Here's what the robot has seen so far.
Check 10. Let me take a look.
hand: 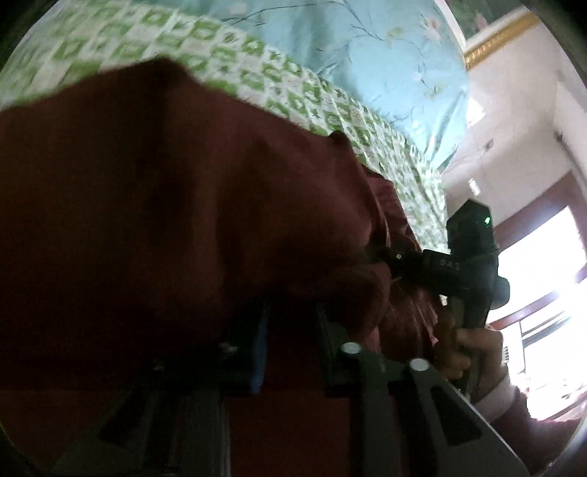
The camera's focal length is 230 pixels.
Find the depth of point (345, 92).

368 millimetres.

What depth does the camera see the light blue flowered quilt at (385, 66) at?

340 millimetres.

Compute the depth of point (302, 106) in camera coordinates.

287 millimetres.

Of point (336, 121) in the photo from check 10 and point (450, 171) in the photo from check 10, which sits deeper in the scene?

Point (450, 171) in the photo from check 10.

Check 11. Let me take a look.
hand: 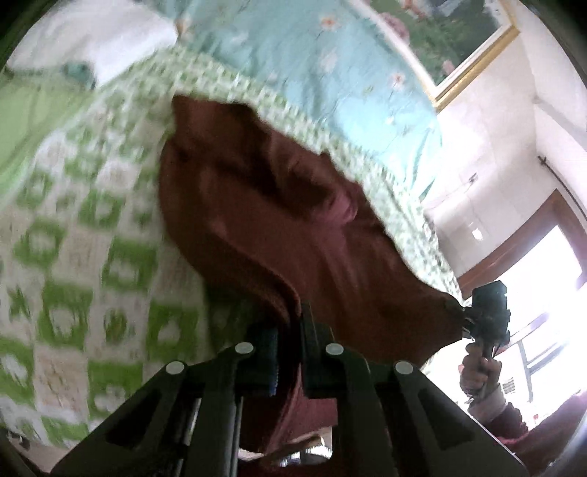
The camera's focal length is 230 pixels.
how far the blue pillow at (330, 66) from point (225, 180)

521 millimetres.

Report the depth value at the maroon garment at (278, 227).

273 millimetres.

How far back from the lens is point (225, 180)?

256 millimetres.

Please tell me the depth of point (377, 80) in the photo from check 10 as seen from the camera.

372 millimetres.

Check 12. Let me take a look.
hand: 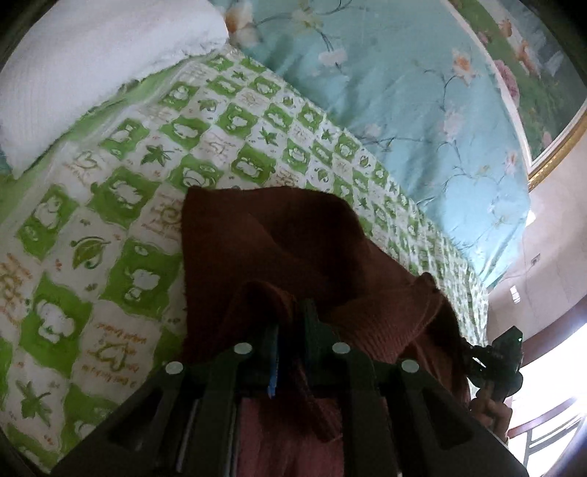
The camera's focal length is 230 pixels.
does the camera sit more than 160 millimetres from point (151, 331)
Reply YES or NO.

NO.

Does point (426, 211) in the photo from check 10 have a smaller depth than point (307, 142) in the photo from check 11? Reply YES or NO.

YES.

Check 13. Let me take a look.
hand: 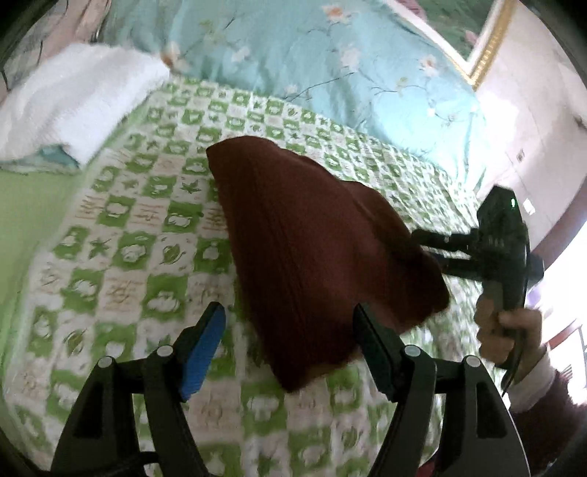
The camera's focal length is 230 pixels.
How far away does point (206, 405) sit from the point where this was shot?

127 millimetres.

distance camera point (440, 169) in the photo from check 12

367 millimetres.

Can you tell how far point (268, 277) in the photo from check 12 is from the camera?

137 millimetres.

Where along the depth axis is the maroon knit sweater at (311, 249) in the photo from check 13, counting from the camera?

167 millimetres.

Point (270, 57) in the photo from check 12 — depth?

256 millimetres.

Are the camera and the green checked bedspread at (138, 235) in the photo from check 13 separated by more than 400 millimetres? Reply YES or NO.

NO.

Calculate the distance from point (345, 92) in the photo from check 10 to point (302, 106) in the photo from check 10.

160 millimetres.

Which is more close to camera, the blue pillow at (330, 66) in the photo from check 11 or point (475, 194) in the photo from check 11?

The blue pillow at (330, 66) in the photo from check 11.

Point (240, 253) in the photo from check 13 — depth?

173 millimetres.

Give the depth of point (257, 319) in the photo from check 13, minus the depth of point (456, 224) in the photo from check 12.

-324 millimetres.

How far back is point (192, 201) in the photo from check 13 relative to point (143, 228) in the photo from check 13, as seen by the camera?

45 millimetres.

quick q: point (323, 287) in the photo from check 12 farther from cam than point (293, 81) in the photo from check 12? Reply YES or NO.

NO.

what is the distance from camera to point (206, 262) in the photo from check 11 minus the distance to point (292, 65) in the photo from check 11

-311 millimetres.

